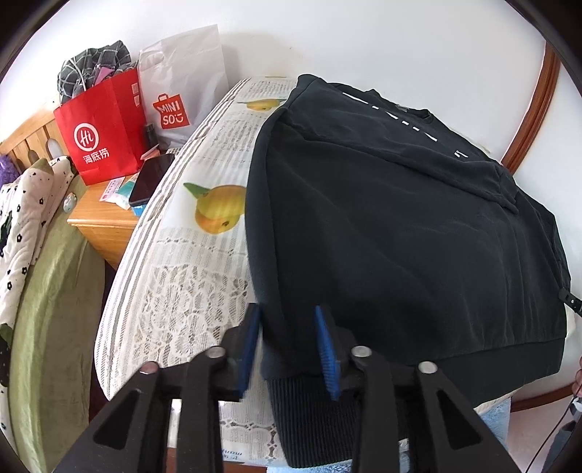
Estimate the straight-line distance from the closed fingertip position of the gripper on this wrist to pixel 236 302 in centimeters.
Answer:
3.4

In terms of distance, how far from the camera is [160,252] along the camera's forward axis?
15.0 centimetres

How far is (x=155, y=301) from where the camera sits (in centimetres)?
12.9

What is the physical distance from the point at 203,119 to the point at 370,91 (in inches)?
15.88

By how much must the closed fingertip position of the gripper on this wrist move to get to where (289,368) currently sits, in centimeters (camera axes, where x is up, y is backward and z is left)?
(-2.7, 2.4, -0.1)

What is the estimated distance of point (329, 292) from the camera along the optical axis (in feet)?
0.446

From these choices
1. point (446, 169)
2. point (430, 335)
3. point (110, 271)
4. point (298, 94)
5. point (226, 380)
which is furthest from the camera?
point (110, 271)

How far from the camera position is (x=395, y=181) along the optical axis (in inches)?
8.42

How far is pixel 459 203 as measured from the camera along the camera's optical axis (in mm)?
212

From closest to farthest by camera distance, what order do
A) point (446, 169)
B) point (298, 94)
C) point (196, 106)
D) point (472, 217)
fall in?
point (472, 217) → point (446, 169) → point (298, 94) → point (196, 106)

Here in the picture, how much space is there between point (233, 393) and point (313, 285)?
0.087 meters

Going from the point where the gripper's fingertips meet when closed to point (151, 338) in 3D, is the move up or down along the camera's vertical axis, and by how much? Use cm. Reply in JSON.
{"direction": "down", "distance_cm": 2.0}

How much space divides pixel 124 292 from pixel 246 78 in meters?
0.572

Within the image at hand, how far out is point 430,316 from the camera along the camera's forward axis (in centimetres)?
13.3

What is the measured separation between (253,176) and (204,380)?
0.147 meters

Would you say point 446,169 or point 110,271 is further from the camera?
point 110,271

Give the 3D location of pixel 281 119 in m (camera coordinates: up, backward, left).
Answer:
(0.162, -0.240, 0.007)

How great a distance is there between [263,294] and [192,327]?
5.1 cm

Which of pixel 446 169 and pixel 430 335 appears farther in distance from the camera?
pixel 446 169

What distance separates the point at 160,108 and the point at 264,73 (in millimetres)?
273

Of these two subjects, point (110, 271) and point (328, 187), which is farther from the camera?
point (110, 271)

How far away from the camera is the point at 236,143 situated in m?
0.241

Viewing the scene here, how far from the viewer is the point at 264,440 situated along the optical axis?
92 mm

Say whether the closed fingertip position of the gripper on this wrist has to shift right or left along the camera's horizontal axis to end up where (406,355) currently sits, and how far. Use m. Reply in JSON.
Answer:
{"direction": "right", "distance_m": 0.080}

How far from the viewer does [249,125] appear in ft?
0.878

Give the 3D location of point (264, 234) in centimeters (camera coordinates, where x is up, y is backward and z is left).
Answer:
(1.1, -14.3, 1.5)

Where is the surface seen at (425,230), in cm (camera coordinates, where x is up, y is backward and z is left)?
(1.9, -17.6, -12.7)
